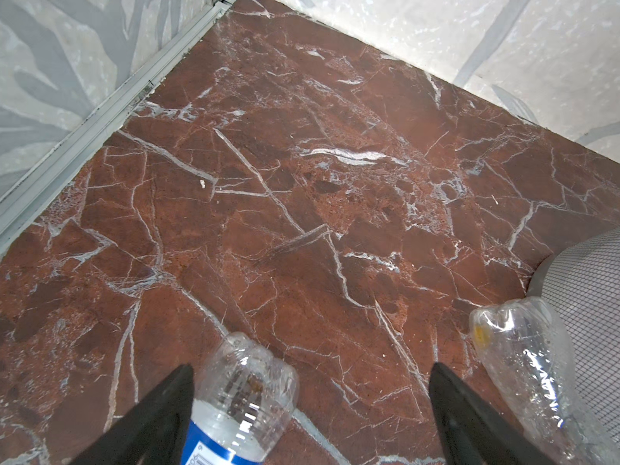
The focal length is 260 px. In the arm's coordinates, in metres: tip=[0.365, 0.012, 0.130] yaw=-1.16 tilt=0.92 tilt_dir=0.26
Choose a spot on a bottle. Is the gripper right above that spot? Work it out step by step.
Bottle: at (519, 333)
Spot straight below the gripper: (285, 374)
Gap right in the picture ≈ 0.180 m
Gap up in the picture ≈ 0.023 m
Picture right, in the arm's axes = (cos(yaw), sin(yaw)) = (cos(-1.16), sin(-1.16)) = (0.399, -0.917)
Picture up, in the arm's axes = (-sin(yaw), cos(yaw)) = (0.917, 0.399)
Move = gap right * picture right + gap up * picture up = 0.180 * (0.399, -0.917) + 0.023 * (0.917, 0.399) = (0.093, -0.156) m
New position = tip + move = (0.365, 0.012) + (0.093, -0.156) = (0.458, -0.144) m
Length of the move = sqrt(0.093^2 + (-0.156)^2) = 0.182 m
Lined up (within 0.02 m)? 0.182 >= 0.02, so no
